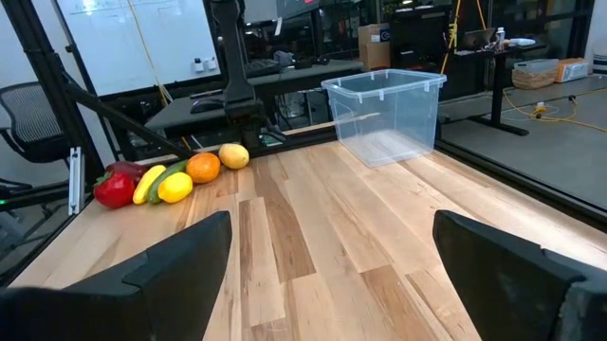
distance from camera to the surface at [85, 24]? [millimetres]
2649 millimetres, roughly.
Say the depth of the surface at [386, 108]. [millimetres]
Depth: 546 millimetres.
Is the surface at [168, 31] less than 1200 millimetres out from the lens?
nope
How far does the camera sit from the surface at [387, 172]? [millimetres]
569 millimetres, roughly.
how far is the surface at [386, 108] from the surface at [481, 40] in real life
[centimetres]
My estimate is 246 centimetres.
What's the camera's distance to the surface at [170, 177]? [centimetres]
It's 59 centimetres away.
